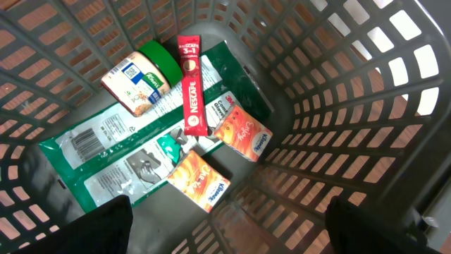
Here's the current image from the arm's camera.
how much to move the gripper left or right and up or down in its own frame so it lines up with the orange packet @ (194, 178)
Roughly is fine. 4 cm to the left, then 12 cm down
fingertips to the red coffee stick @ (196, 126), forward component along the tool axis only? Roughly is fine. 22 cm
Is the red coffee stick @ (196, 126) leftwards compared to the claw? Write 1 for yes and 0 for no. 1
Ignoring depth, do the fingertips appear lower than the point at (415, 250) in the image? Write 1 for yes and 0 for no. 0
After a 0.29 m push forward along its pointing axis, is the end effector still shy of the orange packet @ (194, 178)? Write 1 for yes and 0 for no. 0
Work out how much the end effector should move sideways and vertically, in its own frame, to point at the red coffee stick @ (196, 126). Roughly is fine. 4 cm to the left, then 7 cm down
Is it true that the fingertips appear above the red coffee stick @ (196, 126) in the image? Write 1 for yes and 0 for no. 0
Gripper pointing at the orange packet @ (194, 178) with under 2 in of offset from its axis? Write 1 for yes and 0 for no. 0
